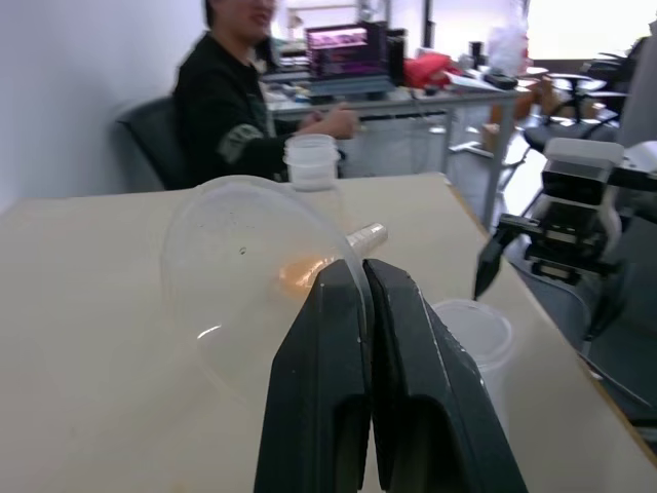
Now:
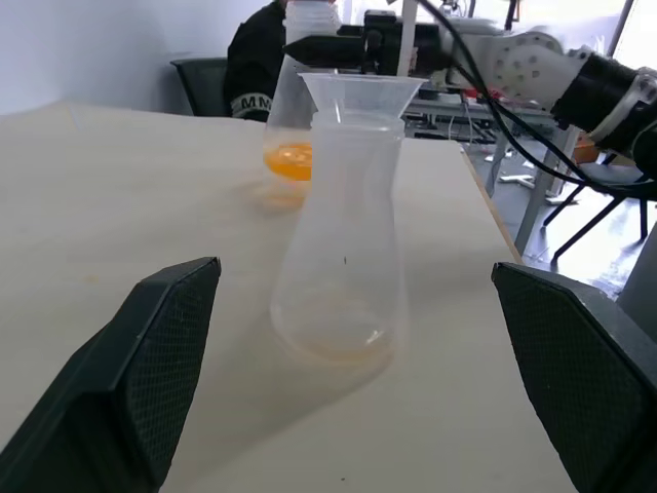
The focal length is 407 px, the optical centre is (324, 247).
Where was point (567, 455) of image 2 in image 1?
on the gripper
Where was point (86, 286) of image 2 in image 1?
[162, 463]
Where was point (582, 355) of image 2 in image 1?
on the gripper
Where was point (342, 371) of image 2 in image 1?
out of view
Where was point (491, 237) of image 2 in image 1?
[499, 288]
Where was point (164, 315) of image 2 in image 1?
on the gripper
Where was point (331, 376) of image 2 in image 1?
out of view
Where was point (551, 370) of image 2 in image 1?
on the gripper
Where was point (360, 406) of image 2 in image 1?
out of view
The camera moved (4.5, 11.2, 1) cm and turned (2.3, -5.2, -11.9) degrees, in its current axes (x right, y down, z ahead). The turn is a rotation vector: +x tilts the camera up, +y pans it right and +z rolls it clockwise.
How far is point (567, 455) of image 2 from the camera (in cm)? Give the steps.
Match in image 1: it moves with the camera, so can't triangulate
Depth ≈ 7.2 cm
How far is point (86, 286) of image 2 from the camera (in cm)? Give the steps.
Match in image 1: (162, 463)
Lens distortion: small
Corrected for the turn = (162, 463) rotated by (-2.3, 5.2, 11.9) degrees = (159, 442)
Disparity in y = 442 − 286 = 156 px
Pixels from centre = 442 − 247 = 195 px
Depth = (focal length × move down − pixels from centre × move ahead) / disparity = (407 × 11.2 − 195 × 1) / 156 = (4558.4 − 195) / 156 = 4363.4 / 156 = 28.0 cm
